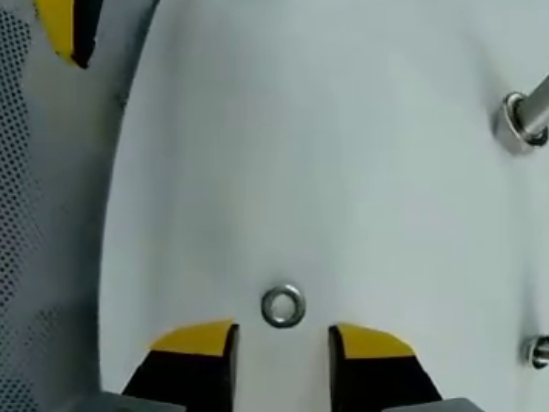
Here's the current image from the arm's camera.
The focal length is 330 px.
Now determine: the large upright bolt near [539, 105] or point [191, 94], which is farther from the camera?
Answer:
point [191, 94]
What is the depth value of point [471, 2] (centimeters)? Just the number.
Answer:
18.6
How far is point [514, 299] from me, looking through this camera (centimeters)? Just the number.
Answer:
13.0
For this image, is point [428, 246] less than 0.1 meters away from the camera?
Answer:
No
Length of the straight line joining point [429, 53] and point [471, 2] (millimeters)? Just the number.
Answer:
89
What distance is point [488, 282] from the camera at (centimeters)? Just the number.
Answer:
13.4
